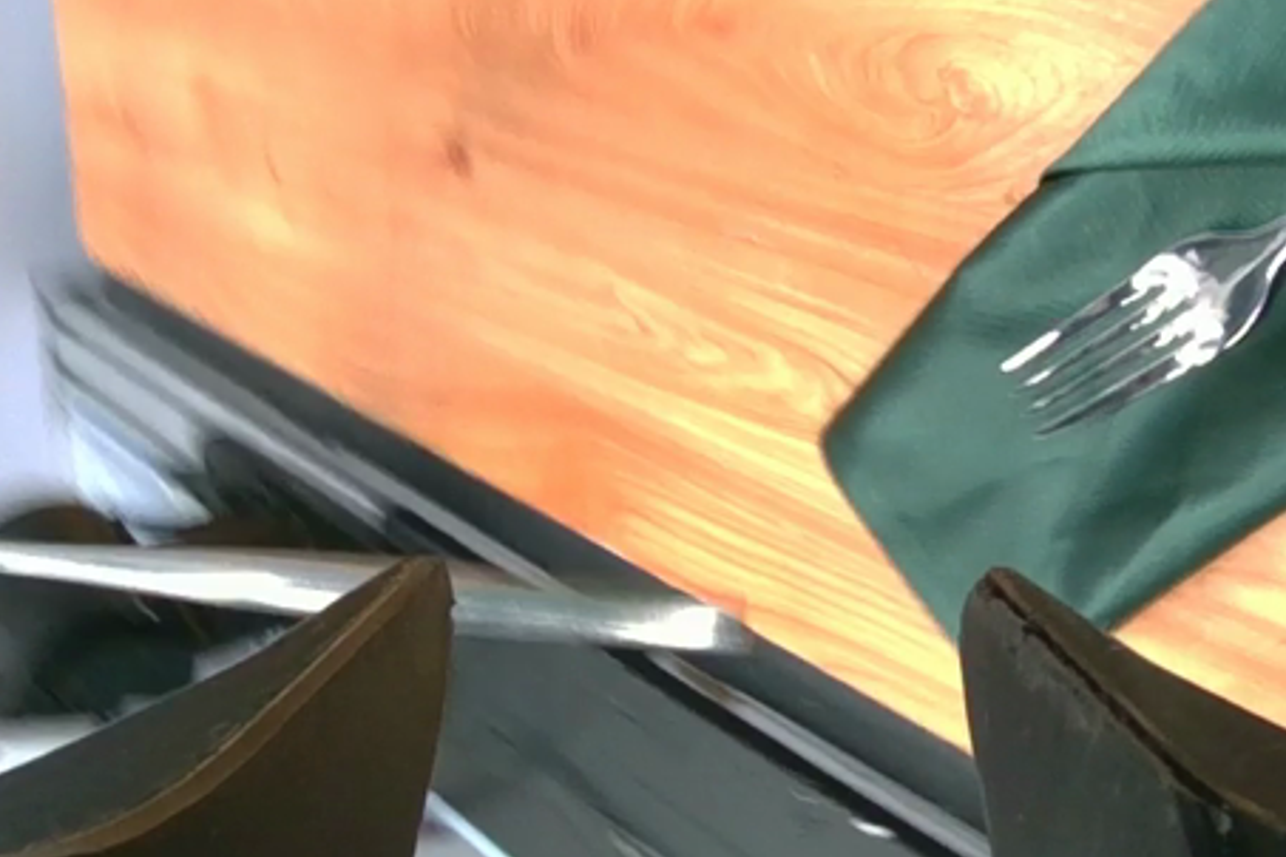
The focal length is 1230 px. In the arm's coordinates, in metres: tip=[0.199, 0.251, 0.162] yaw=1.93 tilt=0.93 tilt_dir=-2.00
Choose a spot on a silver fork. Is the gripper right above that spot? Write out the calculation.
Silver fork: at (1176, 313)
Going straight down, the gripper lands at: (1177, 394)
Error right in the image: about -0.003 m
Error up in the image: about 0.016 m
Image right, in the arm's axes = (cos(yaw), sin(yaw)) = (cos(1.93), sin(1.93)) = (-0.352, 0.936)
Image up, in the arm's axes = (-sin(yaw), cos(yaw)) = (-0.936, -0.352)
Move = error right * image right + error up * image up = -0.003 * (-0.352, 0.936) + 0.016 * (-0.936, -0.352) = (-0.014, -0.008) m
Goal = tip + move = (0.199, 0.251) + (-0.014, -0.008) = (0.185, 0.243) m
Length of the move = sqrt((-0.014)^2 + (-0.008)^2) = 0.016 m
Lined up (within 0.02 m)? 0.016 < 0.02, so yes
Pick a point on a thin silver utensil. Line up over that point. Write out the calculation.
Thin silver utensil: at (259, 580)
Going straight down, the gripper lands at: (1177, 394)
Error right in the image: about -0.352 m
Error up in the image: about -0.130 m
Image right, in the arm's axes = (cos(yaw), sin(yaw)) = (cos(1.93), sin(1.93)) = (-0.352, 0.936)
Image up, in the arm's axes = (-sin(yaw), cos(yaw)) = (-0.936, -0.352)
Move = error right * image right + error up * image up = -0.352 * (-0.352, 0.936) + (-0.130) * (-0.936, -0.352) = (0.246, -0.284) m
Goal = tip + move = (0.199, 0.251) + (0.246, -0.284) = (0.445, -0.033) m
Length of the move = sqrt(0.246^2 + (-0.284)^2) = 0.376 m
Already lined up (within 0.02 m)? 0.376 >= 0.02, so no
